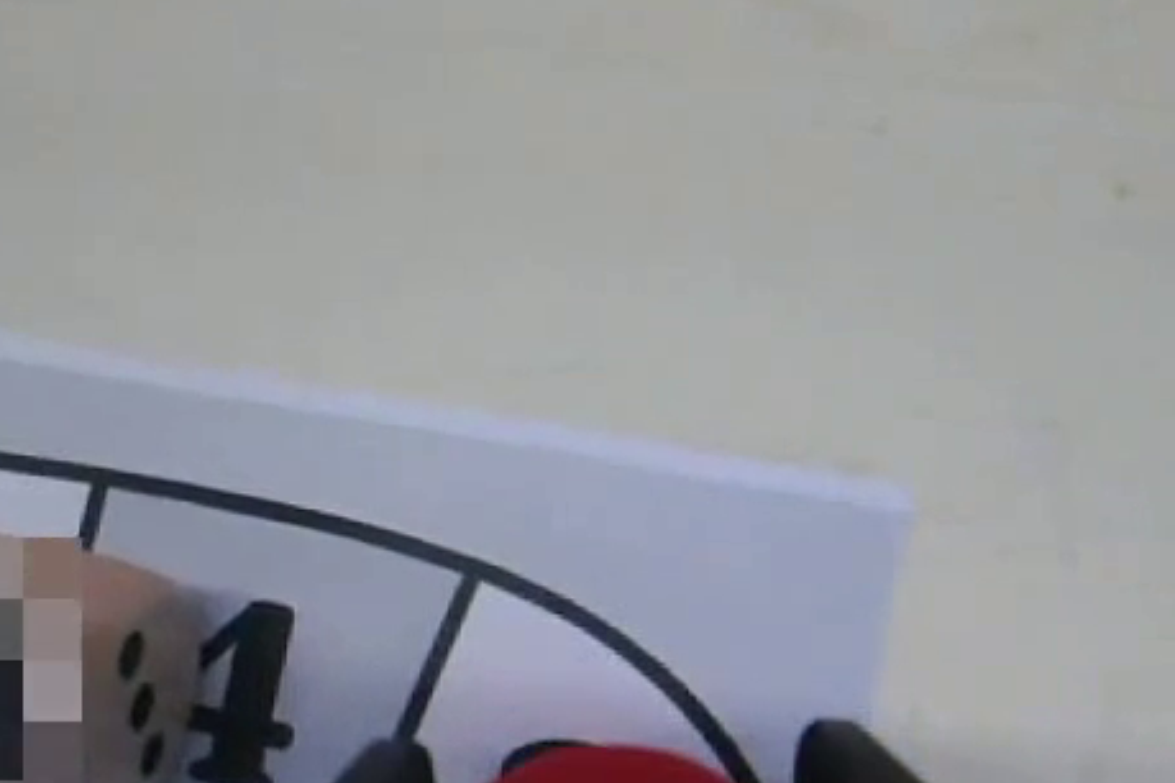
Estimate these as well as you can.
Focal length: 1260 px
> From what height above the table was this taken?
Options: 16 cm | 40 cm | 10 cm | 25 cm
16 cm
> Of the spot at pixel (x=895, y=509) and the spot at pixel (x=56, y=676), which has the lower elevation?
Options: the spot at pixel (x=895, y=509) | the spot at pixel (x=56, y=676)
the spot at pixel (x=895, y=509)
